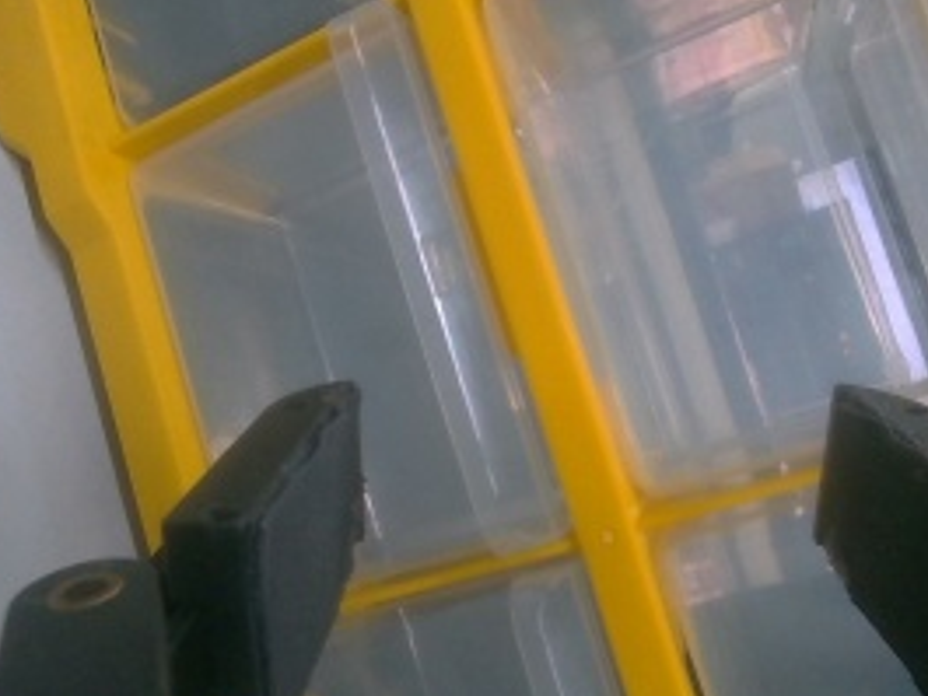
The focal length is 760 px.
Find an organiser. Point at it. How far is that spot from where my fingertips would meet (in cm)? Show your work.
Where the fingertips would meet: pixel (580, 422), depth ≈ 11.2 cm
Organiser: pixel (306, 229), depth ≈ 17.7 cm
Forward = object depth − fingertip depth = 17.7 − 11.2 = 6.5 cm
Right of the fingertips ≈ -5.9 cm
Down from the fingertips ≈ -4.1 cm
Straight-line distance = √(forward² + right² + down²) = √(6.5² + (-5.9)² + (-4.1)²) = 9.7 cm
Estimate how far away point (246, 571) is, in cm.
6.7
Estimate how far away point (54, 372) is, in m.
0.179
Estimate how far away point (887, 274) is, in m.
0.144
